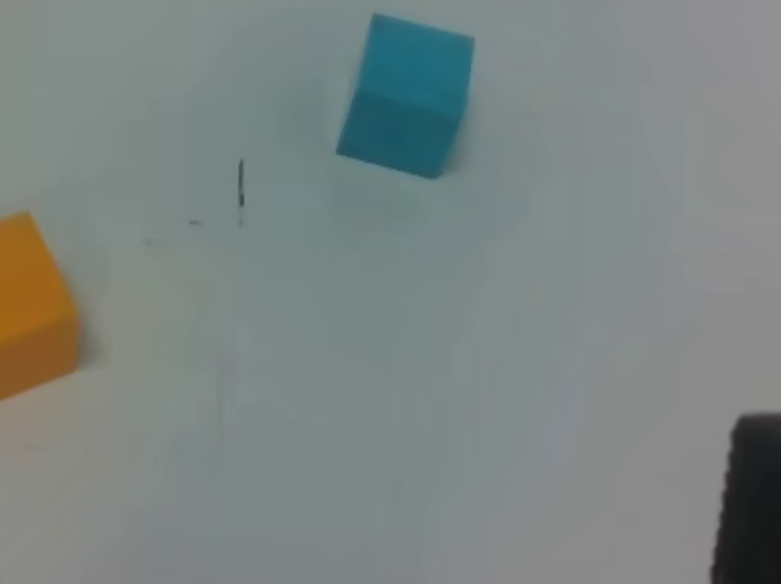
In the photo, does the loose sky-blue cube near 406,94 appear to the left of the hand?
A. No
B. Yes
A.
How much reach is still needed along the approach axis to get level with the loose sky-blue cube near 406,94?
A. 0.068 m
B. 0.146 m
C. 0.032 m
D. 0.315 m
D.
